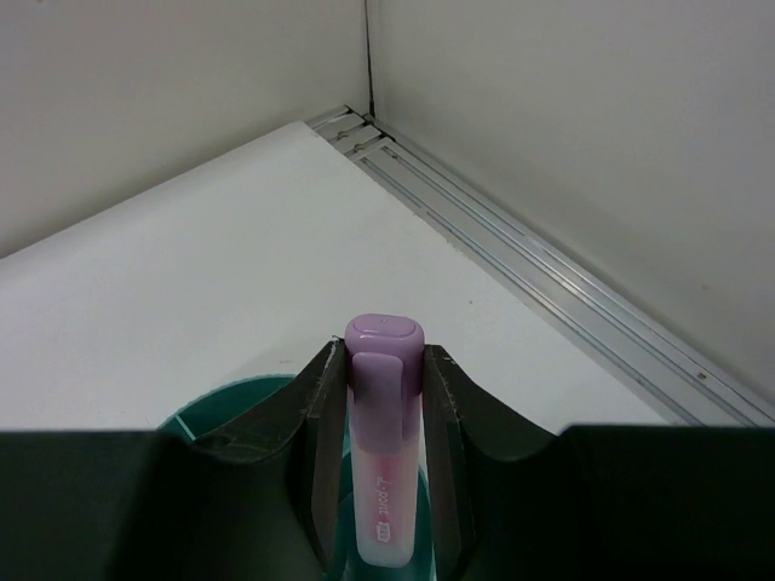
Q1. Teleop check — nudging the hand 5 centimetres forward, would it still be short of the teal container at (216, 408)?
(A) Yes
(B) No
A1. B

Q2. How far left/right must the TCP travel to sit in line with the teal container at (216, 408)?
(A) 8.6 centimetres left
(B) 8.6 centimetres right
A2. A

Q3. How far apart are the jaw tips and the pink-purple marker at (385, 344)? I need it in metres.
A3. 0.018 metres

